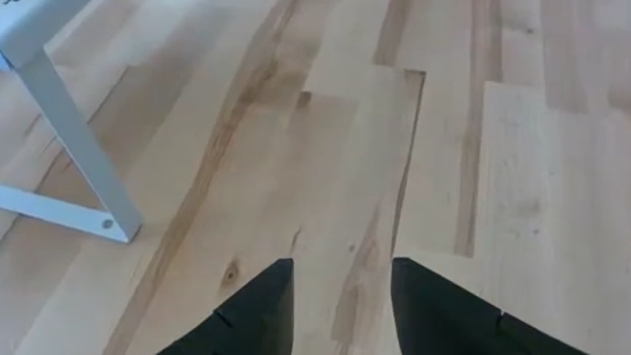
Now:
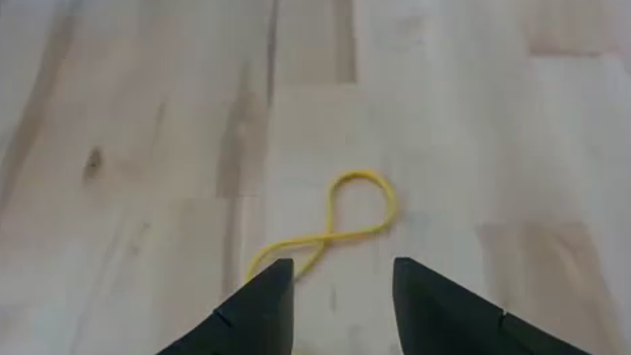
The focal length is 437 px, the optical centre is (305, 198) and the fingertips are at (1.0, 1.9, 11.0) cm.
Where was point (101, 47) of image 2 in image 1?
[252, 161]
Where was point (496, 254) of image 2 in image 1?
out of view
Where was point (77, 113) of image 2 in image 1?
[225, 220]
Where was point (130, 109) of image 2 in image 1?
[269, 228]
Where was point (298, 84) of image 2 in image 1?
[418, 245]
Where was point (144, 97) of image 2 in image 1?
[283, 220]
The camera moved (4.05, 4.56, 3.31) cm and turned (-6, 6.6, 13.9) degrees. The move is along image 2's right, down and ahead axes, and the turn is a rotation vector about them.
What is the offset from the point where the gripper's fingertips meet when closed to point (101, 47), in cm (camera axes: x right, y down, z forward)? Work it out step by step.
In image 1: (252, 161)
Lens distortion: small
Corrected for the turn = (252, 161) rotated by (6, -6.6, -13.9) degrees = (186, 134)
Parallax in y = 134 − 47 = 87 px
Pixels from centre = 134 − 198 = -64 px
Depth = (focal length × move down − pixels from centre × move ahead) / parallax = (437 × 4.56 − (-64) × 3.31) / 87 = (1992.72 − (-211.84)) / 87 = 2204.56 / 87 = 25.3 cm
Right of the camera ≈ -12.0 cm
Down from the camera ≈ -8.8 cm
Offset = (right, down, depth) − fingertips = (-12.0, -8.8, 25.3) − (1.0, 1.9, 11.0) = (-13.0, -10.7, 14.3) cm
Between the fingers? no
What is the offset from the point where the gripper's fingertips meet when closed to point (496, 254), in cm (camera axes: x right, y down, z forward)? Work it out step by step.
In image 1: out of view, so can't triangulate
Depth by eye ≈ 16.9 cm
Right of the camera = (x − centre x) × depth / focal length = (496 − 305) × 16.9 / 437 = 7.4 cm
Down from the camera = (y − centre y) × depth / focal length = (254 − 198) × 16.9 / 437 = 2.2 cm
Offset = (right, down, depth) − fingertips = (7.4, 2.2, 16.9) − (1.0, 1.9, 11.0) = (6.4, 0.3, 5.9) cm
Between the fingers? no
